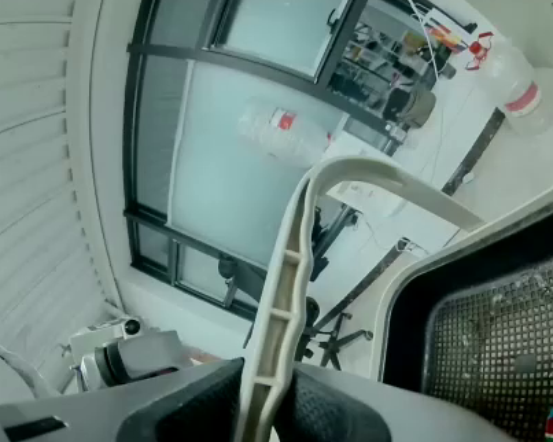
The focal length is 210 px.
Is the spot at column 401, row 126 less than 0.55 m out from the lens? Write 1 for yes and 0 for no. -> 0
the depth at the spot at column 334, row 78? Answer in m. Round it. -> 1.4
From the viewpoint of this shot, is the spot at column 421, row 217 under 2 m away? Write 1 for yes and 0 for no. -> 1
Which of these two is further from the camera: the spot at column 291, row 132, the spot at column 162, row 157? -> spot at column 162, row 157
